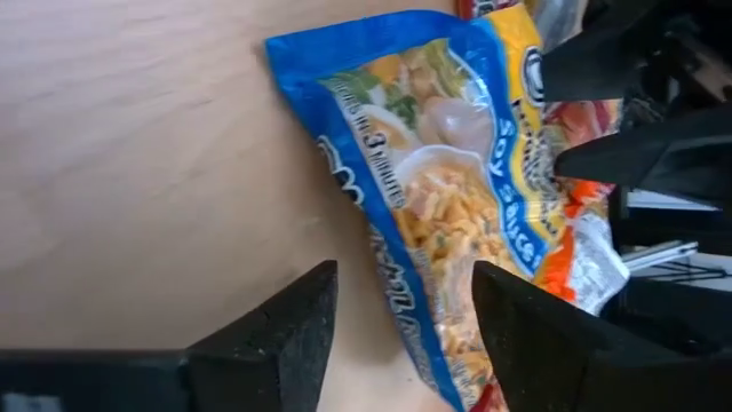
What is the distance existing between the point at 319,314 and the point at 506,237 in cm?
7.9

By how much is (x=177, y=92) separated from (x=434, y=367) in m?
0.110

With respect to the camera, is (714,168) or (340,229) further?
(714,168)

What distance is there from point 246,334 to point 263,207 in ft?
0.135

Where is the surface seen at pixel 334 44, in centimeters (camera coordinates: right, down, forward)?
(-1.0, -4.8, 10.7)

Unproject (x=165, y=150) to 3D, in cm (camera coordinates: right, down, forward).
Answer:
(-4.3, -1.3, 7.8)

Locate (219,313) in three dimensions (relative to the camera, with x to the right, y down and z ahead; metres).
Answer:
(-0.036, 0.025, 0.089)

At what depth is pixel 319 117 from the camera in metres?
0.102

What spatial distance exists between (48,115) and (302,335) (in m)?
0.059

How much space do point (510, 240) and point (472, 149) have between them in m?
0.037

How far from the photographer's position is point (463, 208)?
0.117 metres

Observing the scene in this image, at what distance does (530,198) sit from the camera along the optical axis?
0.142m

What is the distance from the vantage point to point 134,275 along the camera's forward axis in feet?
0.245

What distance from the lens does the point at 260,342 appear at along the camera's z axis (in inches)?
2.37

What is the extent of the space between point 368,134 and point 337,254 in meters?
0.041

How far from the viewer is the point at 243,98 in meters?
0.090

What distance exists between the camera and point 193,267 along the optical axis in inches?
3.31

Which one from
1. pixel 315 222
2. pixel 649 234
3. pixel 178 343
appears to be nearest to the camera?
pixel 178 343

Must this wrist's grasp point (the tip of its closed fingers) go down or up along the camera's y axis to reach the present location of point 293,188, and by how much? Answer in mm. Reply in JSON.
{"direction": "up", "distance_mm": 25}

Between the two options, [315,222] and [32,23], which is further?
[315,222]

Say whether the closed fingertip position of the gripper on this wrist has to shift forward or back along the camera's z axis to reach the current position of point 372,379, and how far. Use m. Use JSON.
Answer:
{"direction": "forward", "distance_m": 0.028}

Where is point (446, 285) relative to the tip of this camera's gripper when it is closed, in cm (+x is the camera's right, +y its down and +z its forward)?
(1.3, 0.4, 0.3)

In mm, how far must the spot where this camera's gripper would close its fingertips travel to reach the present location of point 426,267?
7

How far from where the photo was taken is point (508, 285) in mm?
87

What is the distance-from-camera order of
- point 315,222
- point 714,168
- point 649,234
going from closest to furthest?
1. point 315,222
2. point 714,168
3. point 649,234

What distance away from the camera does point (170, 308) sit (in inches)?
3.17

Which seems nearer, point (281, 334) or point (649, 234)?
point (281, 334)
